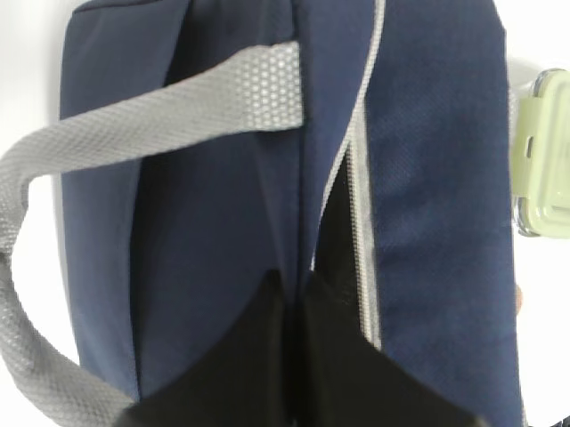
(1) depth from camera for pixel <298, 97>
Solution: 3.8 inches
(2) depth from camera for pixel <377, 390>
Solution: 2.6 inches
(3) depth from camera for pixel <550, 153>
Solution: 14.4 inches
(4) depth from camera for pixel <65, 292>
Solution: 10.8 inches
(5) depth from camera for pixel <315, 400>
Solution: 2.7 inches
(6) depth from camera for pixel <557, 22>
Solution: 17.4 inches
